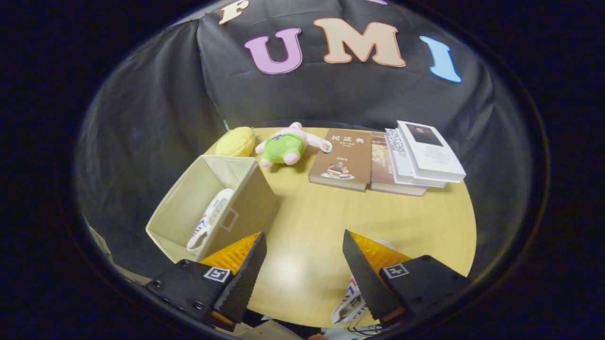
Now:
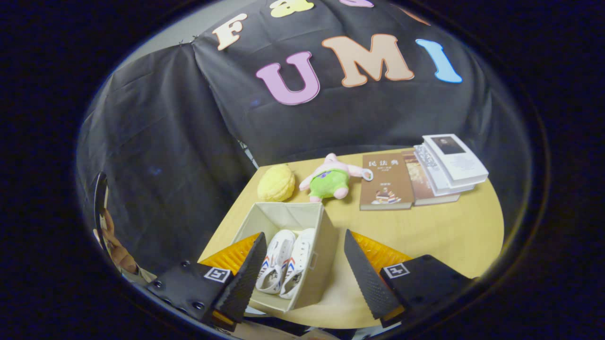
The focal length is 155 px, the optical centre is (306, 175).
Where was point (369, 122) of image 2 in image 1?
[346, 100]
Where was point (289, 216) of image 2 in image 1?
[231, 172]
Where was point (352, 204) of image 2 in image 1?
[302, 173]
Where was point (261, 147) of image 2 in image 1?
[234, 111]
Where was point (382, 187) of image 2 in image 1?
[337, 161]
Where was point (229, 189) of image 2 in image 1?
[195, 149]
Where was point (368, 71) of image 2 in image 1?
[355, 52]
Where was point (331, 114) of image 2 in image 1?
[308, 87]
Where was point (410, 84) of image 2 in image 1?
[400, 72]
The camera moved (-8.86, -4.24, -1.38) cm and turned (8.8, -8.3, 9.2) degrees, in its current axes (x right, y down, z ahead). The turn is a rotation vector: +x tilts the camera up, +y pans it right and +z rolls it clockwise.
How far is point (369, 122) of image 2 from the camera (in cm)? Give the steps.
In image 1: (346, 100)
Lens distortion: too large to triangulate
Depth ≈ 68.6 cm
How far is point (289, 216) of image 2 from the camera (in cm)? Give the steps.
In image 1: (231, 172)
Lens distortion: too large to triangulate
Depth ≈ 39.2 cm
